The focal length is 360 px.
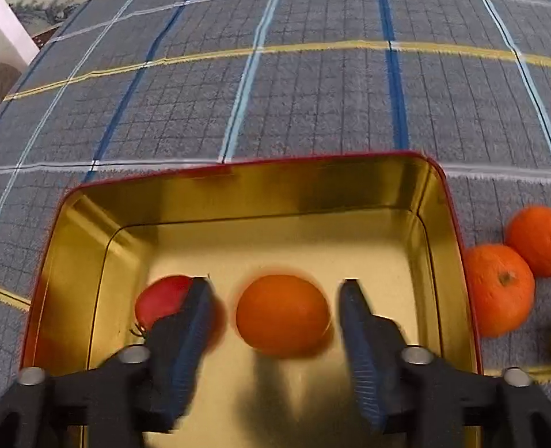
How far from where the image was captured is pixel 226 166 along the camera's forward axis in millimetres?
140

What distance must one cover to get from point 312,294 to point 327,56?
18.1cm

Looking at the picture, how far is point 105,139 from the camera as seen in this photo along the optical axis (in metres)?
0.240

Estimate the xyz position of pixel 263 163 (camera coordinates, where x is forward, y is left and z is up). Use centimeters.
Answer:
(13.9, 0.5, 2.4)

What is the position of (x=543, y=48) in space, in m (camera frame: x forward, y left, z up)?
(0.202, -0.224, 0.139)

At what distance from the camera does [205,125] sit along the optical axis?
0.224 metres

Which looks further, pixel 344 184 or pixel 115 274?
pixel 115 274

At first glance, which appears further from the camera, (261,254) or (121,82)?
(121,82)

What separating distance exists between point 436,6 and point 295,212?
237 mm

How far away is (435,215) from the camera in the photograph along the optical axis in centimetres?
13.1

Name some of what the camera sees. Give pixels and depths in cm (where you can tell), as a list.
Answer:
- gold tin tray (249,188): 15.4 cm
- orange (283,313): 12.6 cm
- red tomato (162,306)

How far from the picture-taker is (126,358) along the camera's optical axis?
0.245 feet

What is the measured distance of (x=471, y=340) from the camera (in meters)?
0.097

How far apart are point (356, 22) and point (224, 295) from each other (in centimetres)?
23.1

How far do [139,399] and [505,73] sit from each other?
275 mm

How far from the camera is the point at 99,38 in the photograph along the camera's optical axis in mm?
328

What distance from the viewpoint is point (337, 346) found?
149mm

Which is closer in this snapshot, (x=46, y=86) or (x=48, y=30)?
(x=46, y=86)
